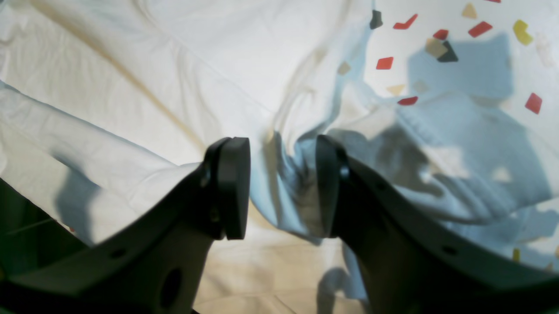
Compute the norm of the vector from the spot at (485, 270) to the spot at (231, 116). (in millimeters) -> 176 millimeters
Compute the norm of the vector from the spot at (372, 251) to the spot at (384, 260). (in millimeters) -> 6 millimeters
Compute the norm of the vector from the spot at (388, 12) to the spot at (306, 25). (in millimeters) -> 54 millimeters
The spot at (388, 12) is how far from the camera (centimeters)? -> 15.2 centimeters
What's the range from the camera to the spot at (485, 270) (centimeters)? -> 4.7 centimeters
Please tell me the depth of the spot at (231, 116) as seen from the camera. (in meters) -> 0.193 meters
